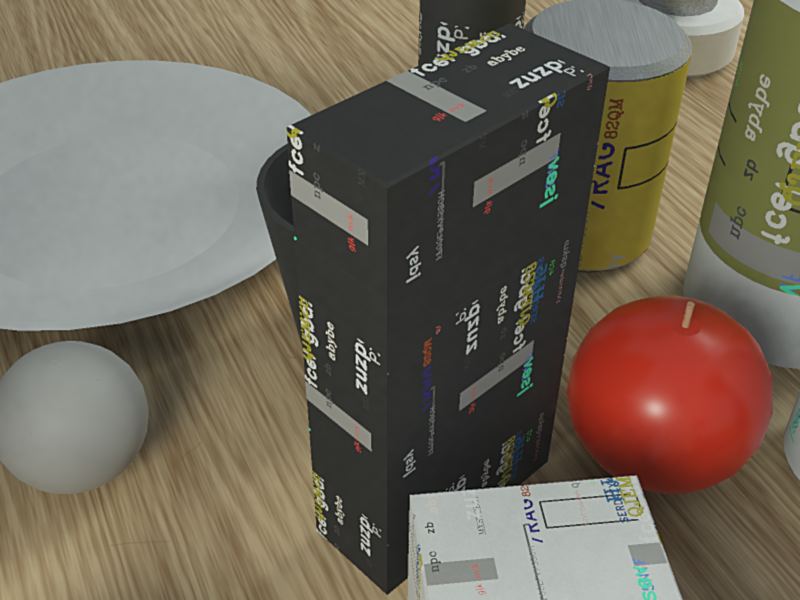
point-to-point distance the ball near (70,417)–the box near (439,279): 15 cm
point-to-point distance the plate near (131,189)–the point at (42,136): 7 cm
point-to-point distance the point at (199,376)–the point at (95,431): 8 cm
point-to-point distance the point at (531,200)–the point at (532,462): 13 cm
